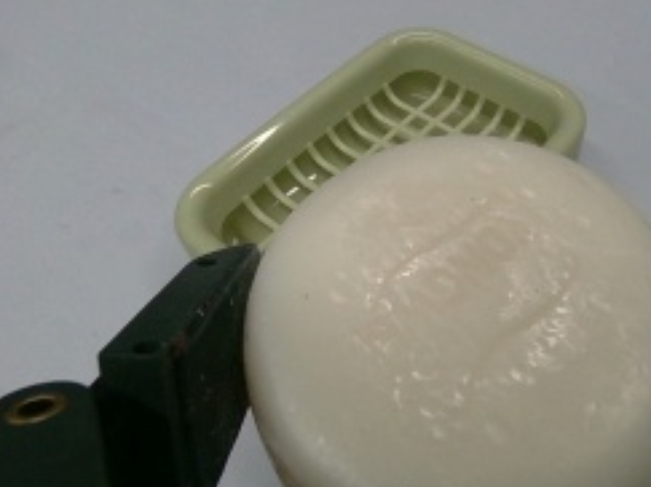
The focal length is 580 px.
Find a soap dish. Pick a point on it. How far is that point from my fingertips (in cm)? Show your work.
Where the fingertips would meet: pixel (454, 295), depth ≈ 11.2 cm
Soap dish: pixel (424, 86), depth ≈ 22.1 cm
Ahead = object depth - fingertip depth = 22.1 - 11.2 = 10.9 cm
Right of the fingertips ≈ -0.3 cm
Down from the fingertips ≈ -7.3 cm
Distance = √(ahead² + right² + down²) = √(10.9² + (-0.3)² + (-7.3)²) = 13.1 cm
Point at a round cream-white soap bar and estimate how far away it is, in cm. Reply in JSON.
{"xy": [470, 354], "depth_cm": 7.3}
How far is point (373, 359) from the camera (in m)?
0.07
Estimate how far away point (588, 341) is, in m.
0.07
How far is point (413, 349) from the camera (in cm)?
7.4
